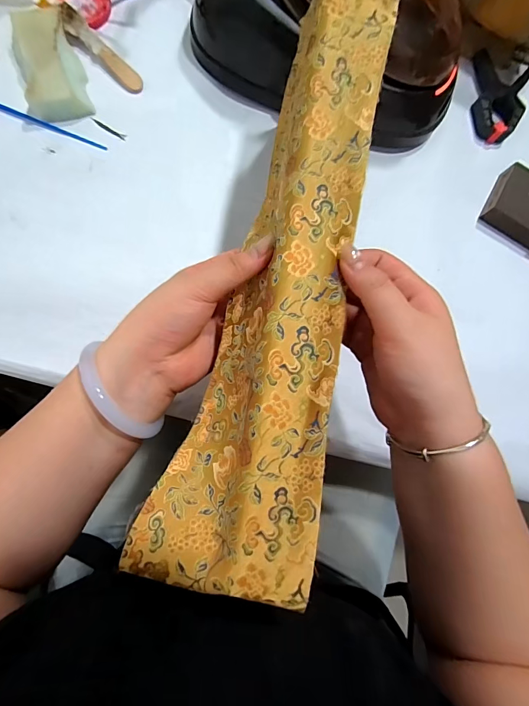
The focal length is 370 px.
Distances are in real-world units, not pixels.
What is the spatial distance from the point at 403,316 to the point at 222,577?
7.29 inches

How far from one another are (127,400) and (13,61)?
41.2 centimetres

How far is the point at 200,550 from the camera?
21.3cm

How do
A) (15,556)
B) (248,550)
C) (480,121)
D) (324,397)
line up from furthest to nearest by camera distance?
(480,121), (15,556), (324,397), (248,550)

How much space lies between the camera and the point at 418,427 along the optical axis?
0.803ft

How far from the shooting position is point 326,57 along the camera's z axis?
10.33 inches

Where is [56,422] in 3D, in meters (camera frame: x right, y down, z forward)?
(-0.150, 0.051, 0.256)

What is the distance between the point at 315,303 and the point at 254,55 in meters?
0.357

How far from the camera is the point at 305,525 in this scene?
21.5cm

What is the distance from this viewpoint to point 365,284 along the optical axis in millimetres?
236

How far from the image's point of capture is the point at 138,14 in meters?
0.439

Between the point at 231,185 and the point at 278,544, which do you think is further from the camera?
the point at 231,185

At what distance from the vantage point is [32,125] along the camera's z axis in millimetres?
395

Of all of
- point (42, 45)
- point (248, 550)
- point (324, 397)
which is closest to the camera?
point (248, 550)

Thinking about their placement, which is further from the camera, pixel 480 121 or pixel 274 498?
pixel 480 121

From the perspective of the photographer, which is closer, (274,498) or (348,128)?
(274,498)

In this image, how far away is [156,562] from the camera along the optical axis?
21.2cm

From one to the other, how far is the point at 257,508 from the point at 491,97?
0.550 m

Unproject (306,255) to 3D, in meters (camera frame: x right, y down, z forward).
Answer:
(0.026, -0.060, 0.237)

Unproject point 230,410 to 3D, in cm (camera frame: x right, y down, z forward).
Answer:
(-2.4, 4.1, 25.2)

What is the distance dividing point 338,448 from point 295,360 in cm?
21.5

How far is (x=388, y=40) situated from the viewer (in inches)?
10.87

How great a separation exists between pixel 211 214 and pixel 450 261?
297 millimetres
